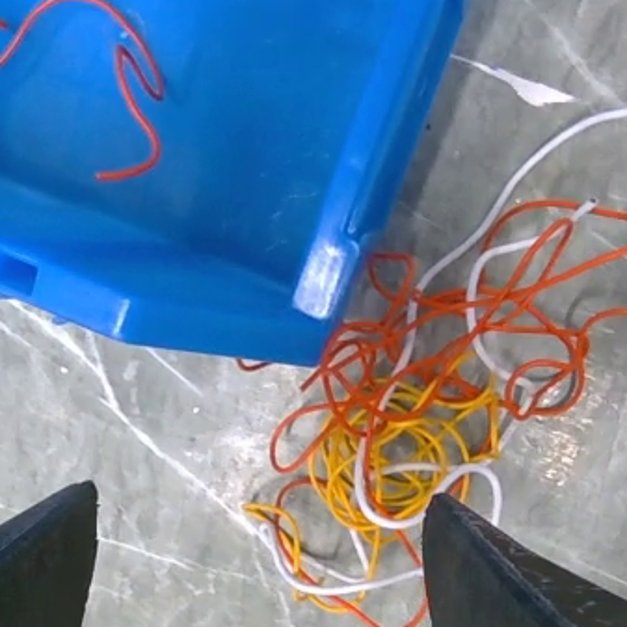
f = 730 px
Prompt: Is the blue bin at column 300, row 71 beyond where the jaws end up after a 0.09 m advance along their pointing direction?
Response: Yep.

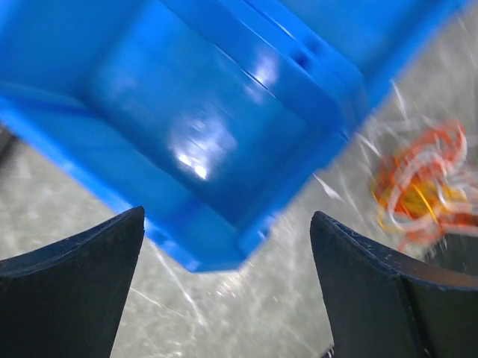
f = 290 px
Prompt: Is the blue bin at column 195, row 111 beyond where the jaws end up after a 0.2 m advance along their pointing direction?
Response: Nope.

